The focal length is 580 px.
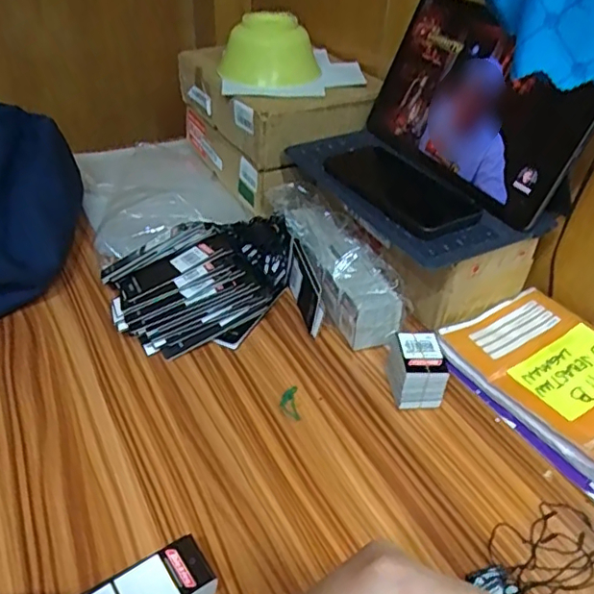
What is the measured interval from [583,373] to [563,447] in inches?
3.92

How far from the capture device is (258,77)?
2.405 feet

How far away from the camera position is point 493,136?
0.57 meters

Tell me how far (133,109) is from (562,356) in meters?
1.03

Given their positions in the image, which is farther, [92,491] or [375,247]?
[375,247]

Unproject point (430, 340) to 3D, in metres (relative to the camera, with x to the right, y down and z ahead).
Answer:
(0.121, 0.040, 0.526)

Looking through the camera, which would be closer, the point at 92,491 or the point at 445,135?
the point at 92,491

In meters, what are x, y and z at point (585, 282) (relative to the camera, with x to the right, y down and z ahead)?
(0.298, -0.015, 0.599)

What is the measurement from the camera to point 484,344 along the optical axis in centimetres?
57.4

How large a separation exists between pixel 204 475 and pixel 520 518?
0.24 metres

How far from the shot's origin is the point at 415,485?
465mm

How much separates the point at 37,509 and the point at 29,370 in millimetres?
152

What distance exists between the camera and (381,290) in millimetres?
557

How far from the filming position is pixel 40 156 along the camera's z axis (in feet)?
2.43

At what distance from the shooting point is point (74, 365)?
1.813ft

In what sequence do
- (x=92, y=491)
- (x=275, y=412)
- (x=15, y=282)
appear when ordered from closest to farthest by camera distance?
(x=92, y=491) → (x=275, y=412) → (x=15, y=282)

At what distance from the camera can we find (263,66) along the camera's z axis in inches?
28.82

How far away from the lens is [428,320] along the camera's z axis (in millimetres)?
594

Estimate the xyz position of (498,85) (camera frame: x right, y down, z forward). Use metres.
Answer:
(0.195, -0.205, 0.562)

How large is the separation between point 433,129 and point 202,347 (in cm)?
34.0

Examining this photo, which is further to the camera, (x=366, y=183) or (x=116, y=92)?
(x=116, y=92)

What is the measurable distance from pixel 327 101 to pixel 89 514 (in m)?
0.53

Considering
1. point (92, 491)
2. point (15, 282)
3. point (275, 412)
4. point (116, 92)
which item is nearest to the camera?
point (92, 491)
